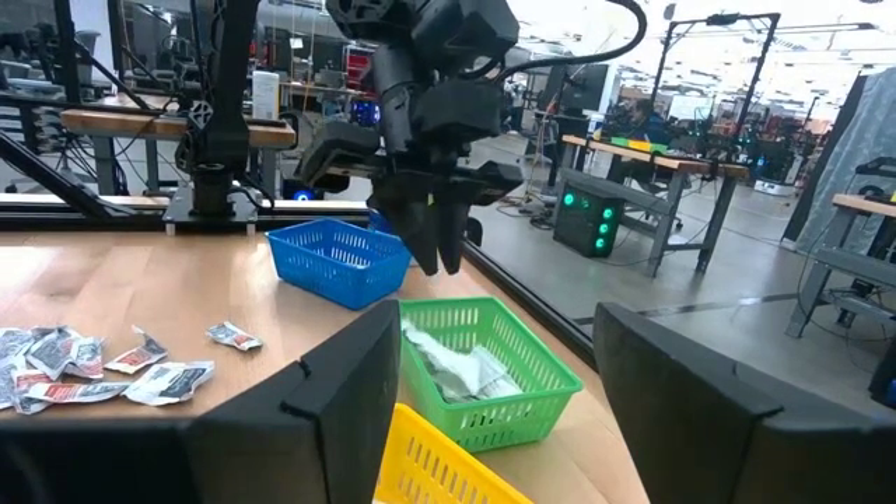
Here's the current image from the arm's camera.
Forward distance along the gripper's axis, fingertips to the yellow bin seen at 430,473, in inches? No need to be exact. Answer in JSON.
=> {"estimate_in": 4}
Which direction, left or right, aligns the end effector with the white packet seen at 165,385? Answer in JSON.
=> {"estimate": "left"}
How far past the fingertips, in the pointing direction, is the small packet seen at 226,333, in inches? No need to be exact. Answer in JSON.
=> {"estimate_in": 12}
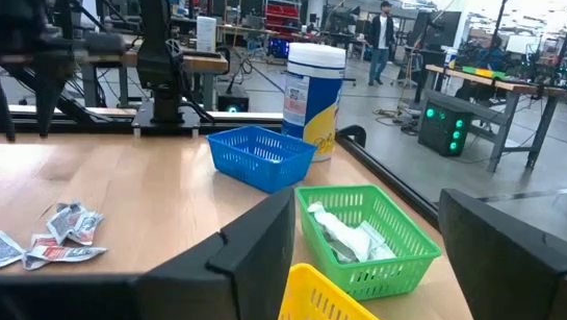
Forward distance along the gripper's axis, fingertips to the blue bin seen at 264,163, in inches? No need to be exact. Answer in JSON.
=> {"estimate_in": 15}
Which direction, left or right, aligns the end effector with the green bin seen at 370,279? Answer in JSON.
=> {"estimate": "right"}
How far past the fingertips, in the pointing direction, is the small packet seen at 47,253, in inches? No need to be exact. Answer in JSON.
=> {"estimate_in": 7}
